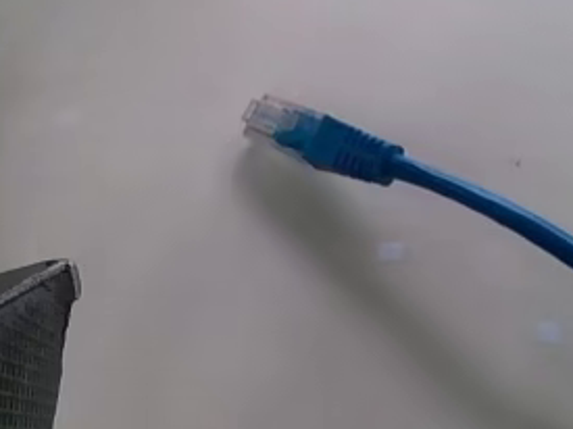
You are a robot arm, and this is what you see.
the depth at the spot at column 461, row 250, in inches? 6.9 inches
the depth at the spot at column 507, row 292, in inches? 6.6 inches
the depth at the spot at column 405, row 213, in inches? 7.2 inches
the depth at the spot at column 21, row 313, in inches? 3.2 inches
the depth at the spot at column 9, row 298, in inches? 3.1 inches
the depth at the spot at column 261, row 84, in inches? 8.4 inches
